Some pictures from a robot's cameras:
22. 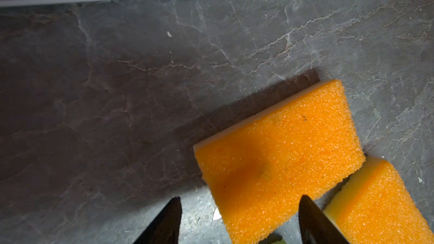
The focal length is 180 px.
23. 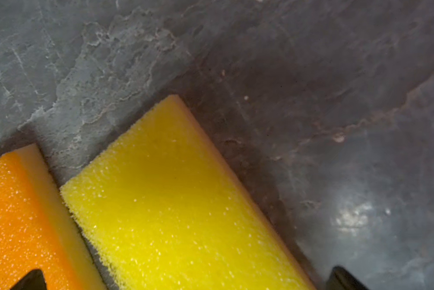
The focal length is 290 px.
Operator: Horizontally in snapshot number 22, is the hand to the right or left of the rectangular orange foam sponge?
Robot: Left.
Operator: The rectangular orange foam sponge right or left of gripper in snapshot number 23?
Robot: Left.
